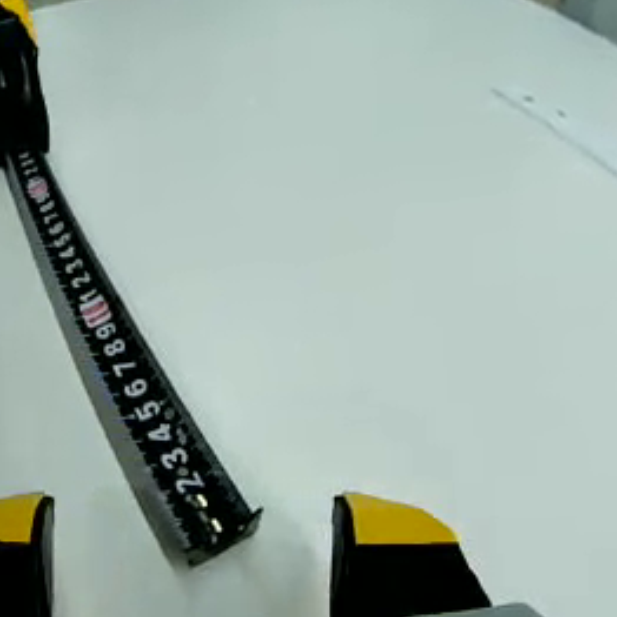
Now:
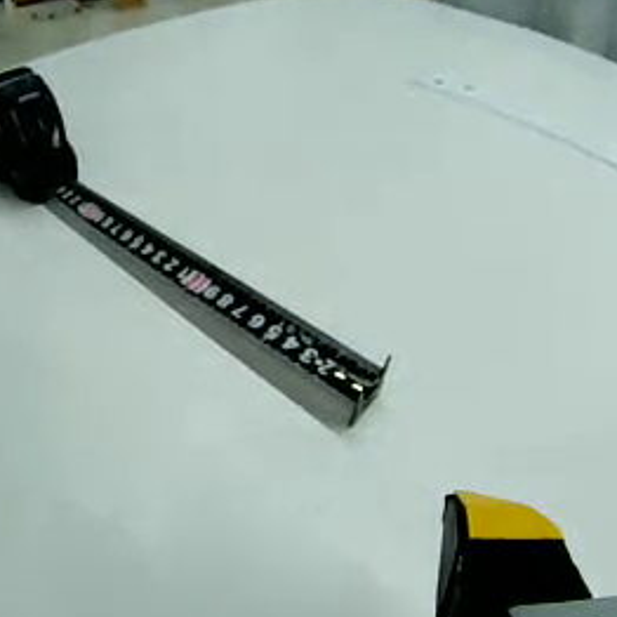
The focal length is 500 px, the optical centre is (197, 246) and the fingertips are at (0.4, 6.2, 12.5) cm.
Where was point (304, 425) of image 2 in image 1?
[143, 537]
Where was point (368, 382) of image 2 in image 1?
[231, 525]
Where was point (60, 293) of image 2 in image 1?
out of view
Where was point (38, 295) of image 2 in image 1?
out of view
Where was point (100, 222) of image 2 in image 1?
[39, 205]
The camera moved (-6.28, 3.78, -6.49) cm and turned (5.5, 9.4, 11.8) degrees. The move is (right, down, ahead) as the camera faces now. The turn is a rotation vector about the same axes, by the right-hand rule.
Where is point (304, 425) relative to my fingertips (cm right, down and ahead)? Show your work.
Same point in image 1: (143, 537)
Lens distortion: too large to triangulate
Estimated depth ≈ 18.0 cm
Right of the camera ≈ 4.1 cm
Down from the camera ≈ 6.8 cm
Offset = (right, down, depth) - fingertips = (4.1, 6.8, 18.0) - (0.4, 6.2, 12.5) = (3.7, 0.6, 5.5) cm
Between the fingers? no
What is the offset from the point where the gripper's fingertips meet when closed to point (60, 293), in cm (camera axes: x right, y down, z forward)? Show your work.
Same point in image 1: out of view, so can't triangulate
Estimated depth ≈ 26.2 cm
Right of the camera ≈ -7.4 cm
Down from the camera ≈ 2.5 cm
Offset = (right, down, depth) - fingertips = (-7.4, 2.5, 26.2) - (0.4, 6.2, 12.5) = (-7.8, -3.7, 13.7) cm
Between the fingers? no
